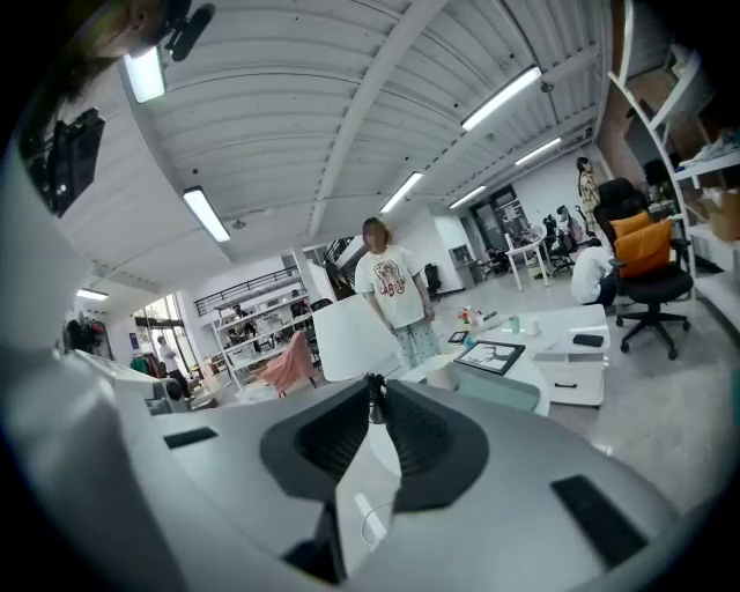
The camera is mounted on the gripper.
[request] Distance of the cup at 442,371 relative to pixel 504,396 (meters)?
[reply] about 0.172 m
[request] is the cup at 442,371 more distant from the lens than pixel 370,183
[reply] no
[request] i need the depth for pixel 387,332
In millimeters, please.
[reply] about 440 mm
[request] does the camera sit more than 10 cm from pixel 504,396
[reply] yes
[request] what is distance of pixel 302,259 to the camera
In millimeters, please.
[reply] about 3882 mm
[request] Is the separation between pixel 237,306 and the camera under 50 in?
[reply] no
